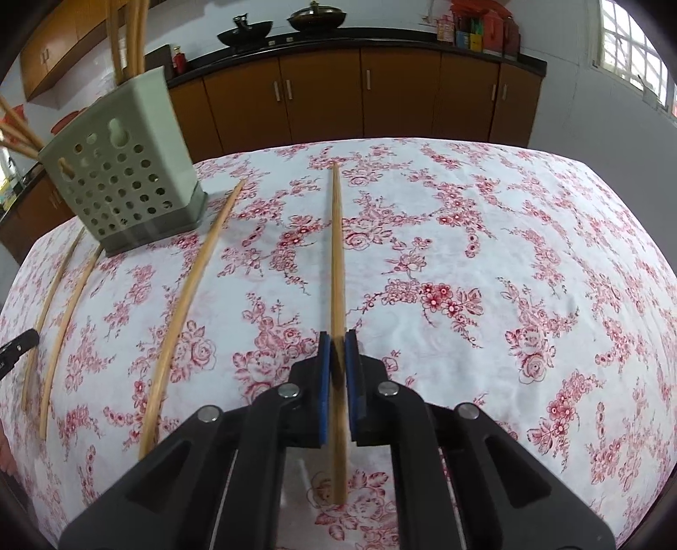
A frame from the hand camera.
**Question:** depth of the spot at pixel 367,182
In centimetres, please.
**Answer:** 23 centimetres

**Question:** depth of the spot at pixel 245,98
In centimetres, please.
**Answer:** 99 centimetres

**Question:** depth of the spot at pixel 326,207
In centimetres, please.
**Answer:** 21 centimetres

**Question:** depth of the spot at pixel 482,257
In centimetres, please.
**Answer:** 16 centimetres

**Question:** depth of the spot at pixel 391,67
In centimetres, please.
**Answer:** 94 centimetres

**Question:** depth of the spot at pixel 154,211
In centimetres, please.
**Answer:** 18 centimetres

